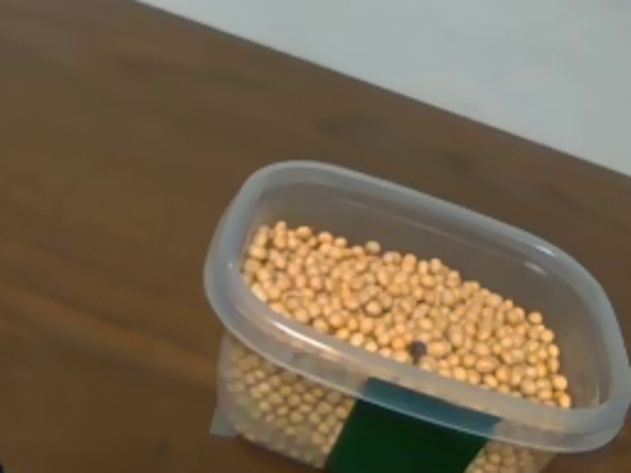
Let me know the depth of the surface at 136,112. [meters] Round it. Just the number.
0.48

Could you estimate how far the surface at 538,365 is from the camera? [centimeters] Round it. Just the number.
31

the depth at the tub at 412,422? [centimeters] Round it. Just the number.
27

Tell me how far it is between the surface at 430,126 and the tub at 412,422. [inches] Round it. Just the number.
13

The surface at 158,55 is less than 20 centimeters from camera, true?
No

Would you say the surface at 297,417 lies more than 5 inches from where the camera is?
Yes

